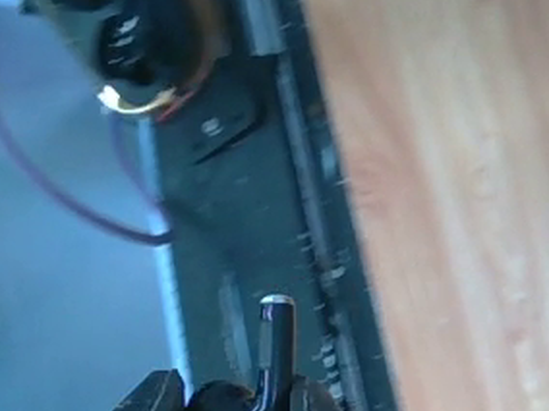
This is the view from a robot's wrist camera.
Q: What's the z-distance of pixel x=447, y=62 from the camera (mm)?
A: 456 mm.
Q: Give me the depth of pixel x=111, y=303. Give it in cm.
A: 62 cm.
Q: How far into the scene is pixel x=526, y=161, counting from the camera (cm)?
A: 41 cm.
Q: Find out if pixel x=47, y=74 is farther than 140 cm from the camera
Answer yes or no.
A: No.
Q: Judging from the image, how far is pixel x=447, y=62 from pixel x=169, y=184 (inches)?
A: 9 in.
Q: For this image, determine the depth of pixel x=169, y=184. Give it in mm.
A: 597 mm.
